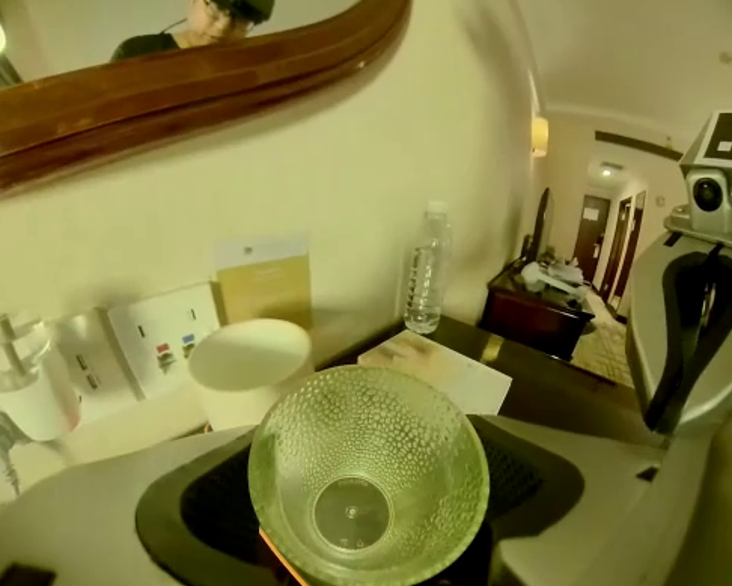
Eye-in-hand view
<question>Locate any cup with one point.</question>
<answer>(368, 478)</answer>
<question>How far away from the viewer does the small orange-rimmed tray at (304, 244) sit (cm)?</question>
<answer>There isn't a small orange-rimmed tray in this view.</answer>
